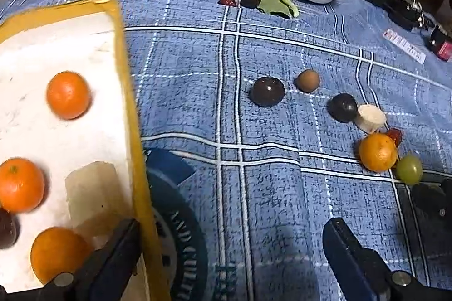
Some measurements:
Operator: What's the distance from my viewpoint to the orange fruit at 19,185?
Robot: 127 mm
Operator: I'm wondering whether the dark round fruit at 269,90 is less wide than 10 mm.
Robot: no
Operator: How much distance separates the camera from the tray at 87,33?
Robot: 234 mm
